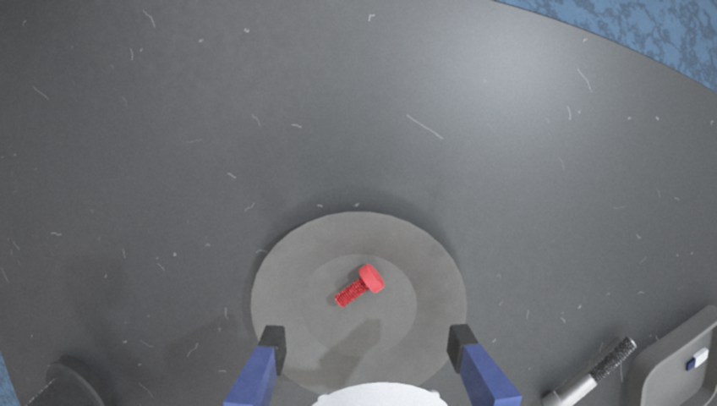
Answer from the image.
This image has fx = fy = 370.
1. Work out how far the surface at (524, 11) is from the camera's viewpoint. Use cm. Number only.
21.7
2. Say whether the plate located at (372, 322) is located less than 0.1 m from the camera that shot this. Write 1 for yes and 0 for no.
0
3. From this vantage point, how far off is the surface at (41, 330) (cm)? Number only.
27.2
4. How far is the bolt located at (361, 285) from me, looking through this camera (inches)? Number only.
9.3
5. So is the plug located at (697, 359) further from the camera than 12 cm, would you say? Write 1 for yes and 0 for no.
1
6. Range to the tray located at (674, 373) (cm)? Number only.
27.3
